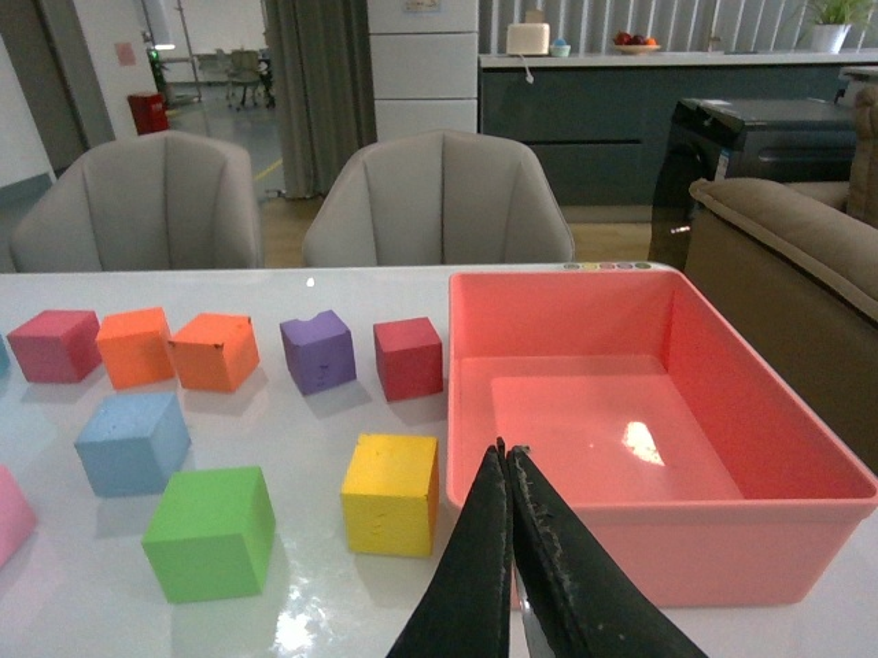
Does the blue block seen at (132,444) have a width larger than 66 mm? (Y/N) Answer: Y
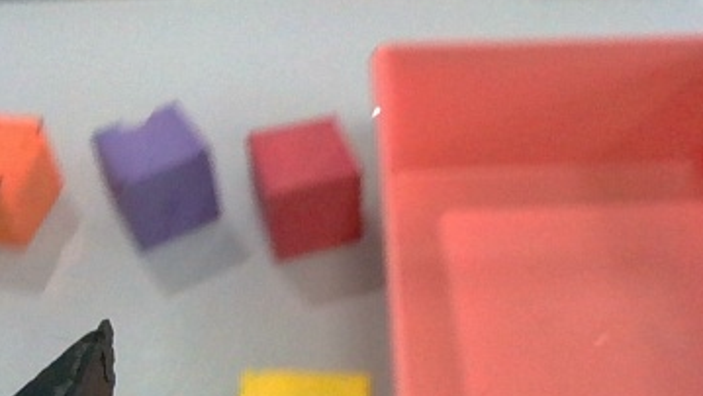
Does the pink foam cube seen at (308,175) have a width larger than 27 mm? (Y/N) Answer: Y
